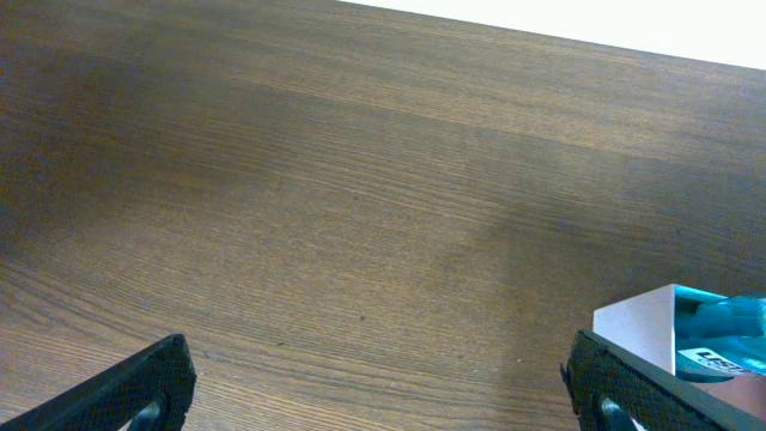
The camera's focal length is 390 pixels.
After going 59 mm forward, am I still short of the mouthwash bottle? yes
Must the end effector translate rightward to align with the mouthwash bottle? yes
